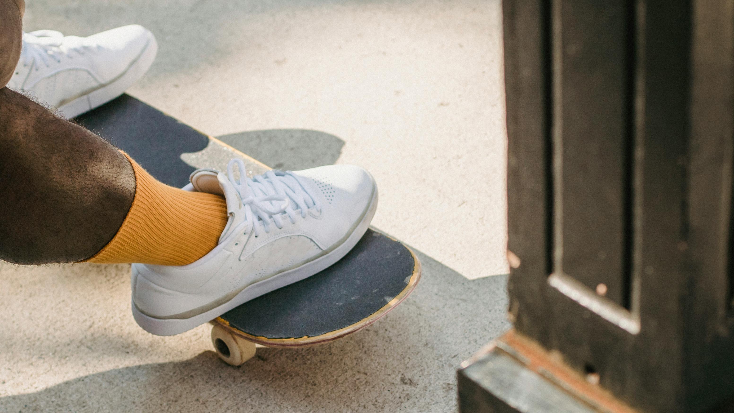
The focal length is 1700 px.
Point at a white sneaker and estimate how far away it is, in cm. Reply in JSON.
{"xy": [257, 243], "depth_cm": 184.3}
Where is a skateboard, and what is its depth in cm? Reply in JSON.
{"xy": [292, 302], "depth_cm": 188.0}
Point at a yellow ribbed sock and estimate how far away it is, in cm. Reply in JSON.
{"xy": [166, 224], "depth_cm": 174.4}
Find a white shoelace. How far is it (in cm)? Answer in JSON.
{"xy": [271, 197], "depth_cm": 187.0}
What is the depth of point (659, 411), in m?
1.11
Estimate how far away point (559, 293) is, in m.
1.13
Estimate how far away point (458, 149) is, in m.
2.20
